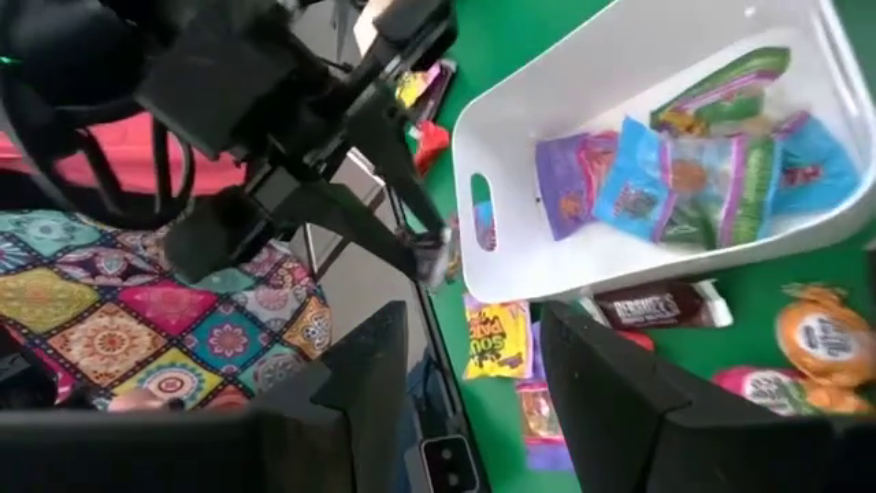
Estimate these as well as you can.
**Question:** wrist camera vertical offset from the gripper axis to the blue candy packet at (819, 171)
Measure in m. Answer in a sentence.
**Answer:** To bring the jaws onto the blue candy packet at (819, 171) vertically in the wrist view, the gripper should travel 0.018 m up.

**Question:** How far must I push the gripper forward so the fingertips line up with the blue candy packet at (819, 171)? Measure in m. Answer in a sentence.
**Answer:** Looking down the gripper's axis, the fingertips are behind the blue candy packet at (819, 171) by 0.100 m.

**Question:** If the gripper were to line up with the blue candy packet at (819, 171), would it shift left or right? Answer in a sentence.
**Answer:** The blue candy packet at (819, 171) lies to the gripper's right.

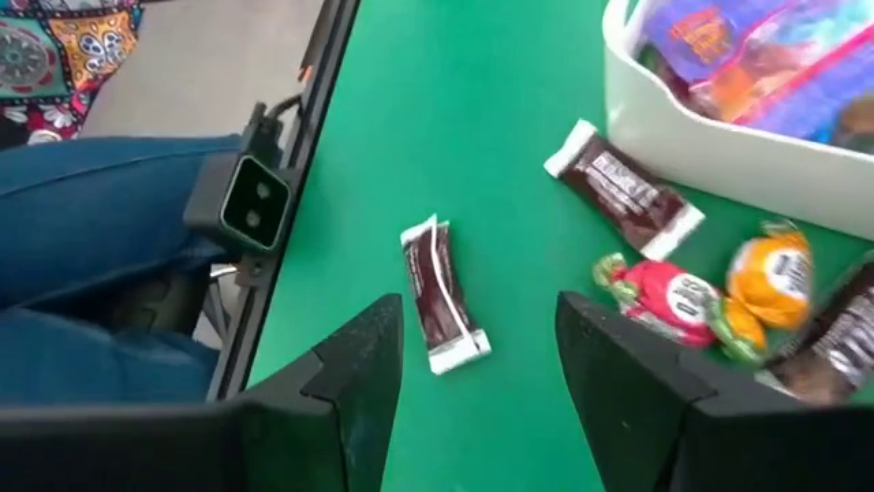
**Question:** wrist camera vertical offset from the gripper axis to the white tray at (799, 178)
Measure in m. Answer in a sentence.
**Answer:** To bring the jaws onto the white tray at (799, 178) vertically in the wrist view, the gripper should travel 0.020 m up.

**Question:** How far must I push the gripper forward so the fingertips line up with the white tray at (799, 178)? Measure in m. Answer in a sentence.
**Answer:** Looking down the gripper's axis, the fingertips are behind the white tray at (799, 178) by 0.077 m.

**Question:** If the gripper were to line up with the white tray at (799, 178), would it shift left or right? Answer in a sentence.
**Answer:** The white tray at (799, 178) lies to the gripper's right.

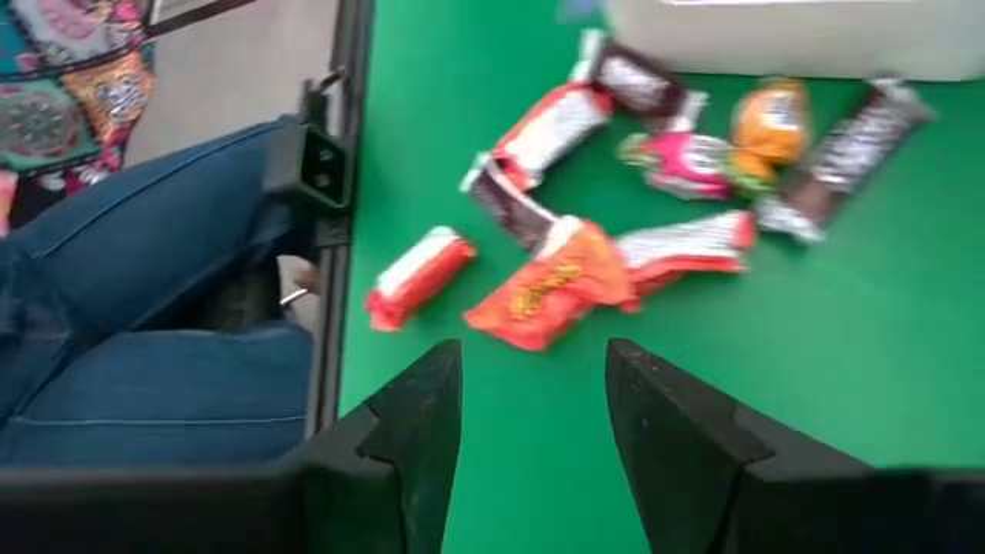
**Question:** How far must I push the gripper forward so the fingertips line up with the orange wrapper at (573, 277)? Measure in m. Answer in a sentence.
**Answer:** Looking down the gripper's axis, the fingertips are behind the orange wrapper at (573, 277) by 0.135 m.

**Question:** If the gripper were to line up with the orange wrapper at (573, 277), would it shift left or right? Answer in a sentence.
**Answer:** The orange wrapper at (573, 277) lies to the gripper's right.

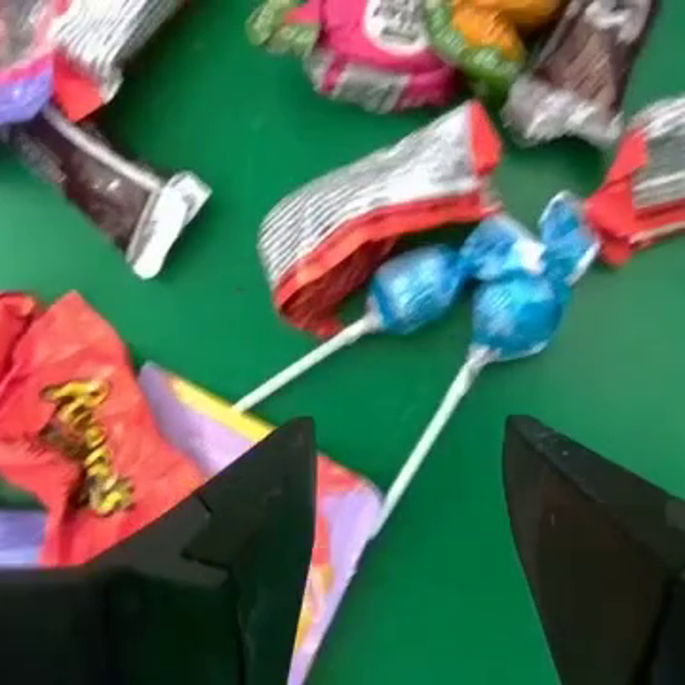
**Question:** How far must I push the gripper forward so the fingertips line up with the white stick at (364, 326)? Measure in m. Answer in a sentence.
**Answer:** Looking down the gripper's axis, the fingertips are behind the white stick at (364, 326) by 0.055 m.

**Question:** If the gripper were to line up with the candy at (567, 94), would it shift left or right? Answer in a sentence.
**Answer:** The candy at (567, 94) lies to the gripper's right.

